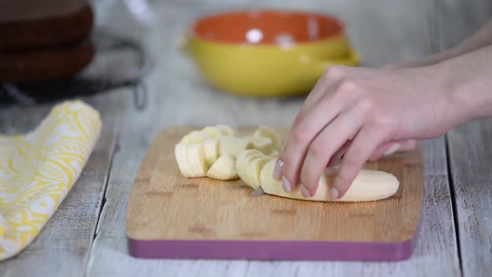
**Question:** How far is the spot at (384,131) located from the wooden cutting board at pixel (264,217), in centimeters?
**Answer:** Approx. 12.2 cm.

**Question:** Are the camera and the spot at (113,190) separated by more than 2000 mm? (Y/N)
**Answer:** N.

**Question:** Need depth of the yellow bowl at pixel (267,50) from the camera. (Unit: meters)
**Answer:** Approx. 1.223 m.

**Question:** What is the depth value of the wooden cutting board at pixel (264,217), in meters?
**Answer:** Approx. 0.906 m.

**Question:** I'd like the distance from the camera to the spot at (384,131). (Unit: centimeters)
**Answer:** Approx. 87.6 cm.

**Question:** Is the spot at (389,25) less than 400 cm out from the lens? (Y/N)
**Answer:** Y.

